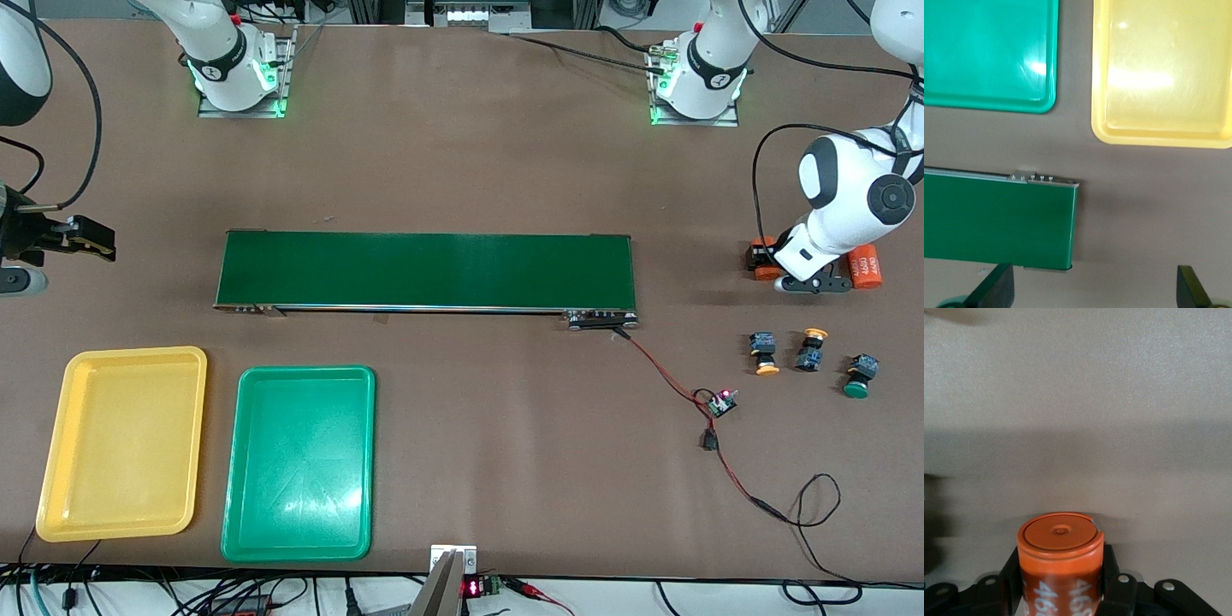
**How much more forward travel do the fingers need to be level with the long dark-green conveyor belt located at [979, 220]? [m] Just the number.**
0.290

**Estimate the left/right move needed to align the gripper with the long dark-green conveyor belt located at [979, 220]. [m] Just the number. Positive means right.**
-0.213

